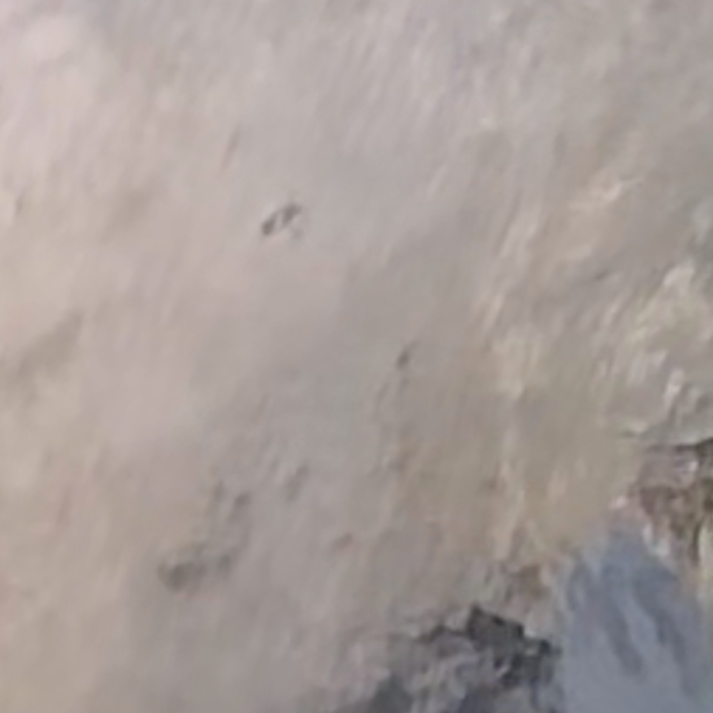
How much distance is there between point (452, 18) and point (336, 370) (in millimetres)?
121

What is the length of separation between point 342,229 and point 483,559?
0.12m

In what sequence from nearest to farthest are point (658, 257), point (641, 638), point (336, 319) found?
point (641, 638)
point (658, 257)
point (336, 319)

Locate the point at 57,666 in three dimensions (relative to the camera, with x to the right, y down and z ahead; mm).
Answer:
(-87, 90, 530)

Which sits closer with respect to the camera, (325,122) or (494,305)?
(494,305)

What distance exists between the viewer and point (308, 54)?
1.922 feet

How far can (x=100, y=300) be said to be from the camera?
56.9cm

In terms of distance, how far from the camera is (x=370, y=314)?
536 mm

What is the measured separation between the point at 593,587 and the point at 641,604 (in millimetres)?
26

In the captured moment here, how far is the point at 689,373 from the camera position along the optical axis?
0.45 metres

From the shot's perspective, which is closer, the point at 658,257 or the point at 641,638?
the point at 641,638

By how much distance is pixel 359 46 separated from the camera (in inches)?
22.74

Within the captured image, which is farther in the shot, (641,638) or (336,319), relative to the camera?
(336,319)

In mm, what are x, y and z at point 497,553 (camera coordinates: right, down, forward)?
(38, 53, 489)

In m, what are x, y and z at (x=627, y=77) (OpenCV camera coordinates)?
(0.081, -0.083, 0.532)

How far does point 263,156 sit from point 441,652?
0.17 meters

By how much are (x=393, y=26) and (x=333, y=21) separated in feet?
0.08

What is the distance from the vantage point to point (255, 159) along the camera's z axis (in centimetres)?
57.9

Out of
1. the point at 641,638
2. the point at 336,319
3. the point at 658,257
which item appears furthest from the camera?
the point at 336,319

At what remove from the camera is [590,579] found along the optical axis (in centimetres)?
45.4

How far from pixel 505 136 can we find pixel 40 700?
0.707 feet

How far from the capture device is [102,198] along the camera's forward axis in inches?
23.13

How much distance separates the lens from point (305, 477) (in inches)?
20.55
